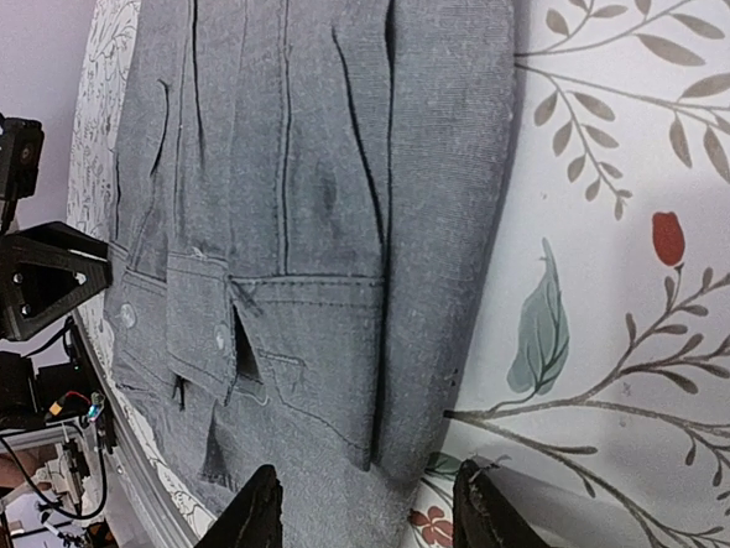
1. Find the distance between point (615, 422) and the camera. Give it in cm. Number only.
7.0
2. Give me the range from the camera to point (606, 292). Give it in cm. Number only.
7.1
3. Estimate the distance between the camera and point (103, 473). Give it in cm. Number only.
44.3
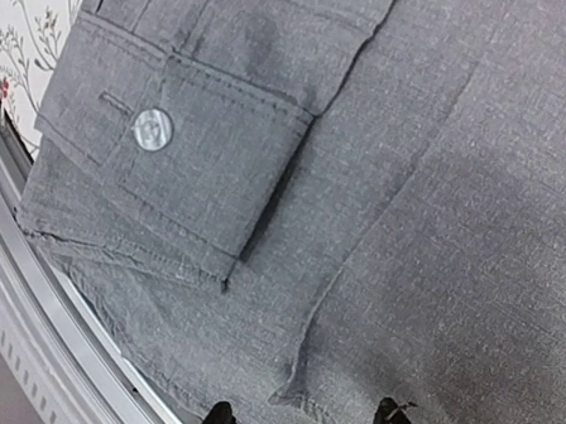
4. Find the distance between point (277, 42) and the camera. Give it in cm. Number only.
11.6
5. Give me the range from the camera to point (221, 147). Give it in cm. Number only.
11.6
6. Estimate the distance between the camera and point (407, 253). Give it in cm. Number only.
10.8
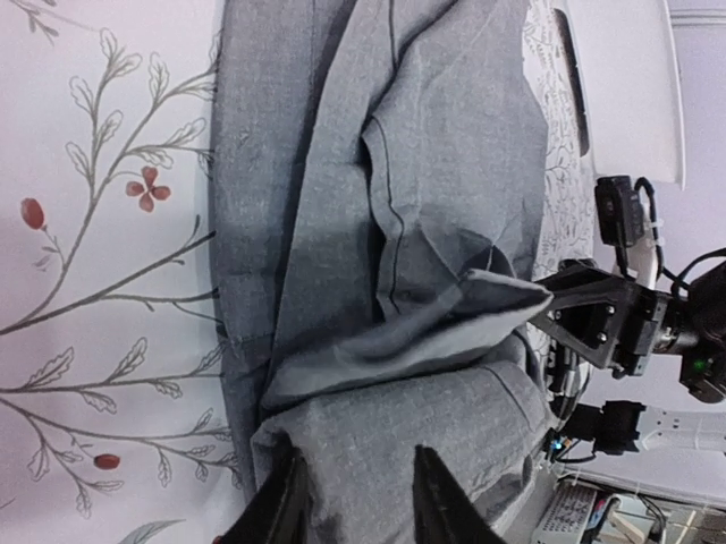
7. Find the distance between point (391, 266) and the camera. Give it in cm. Number only.
14.9
8. Give me the range from the camera to point (626, 371). Give it in cm. Number only.
23.5
9. Estimate the distance between the camera and point (312, 100). Give it in cm. Number only.
12.1
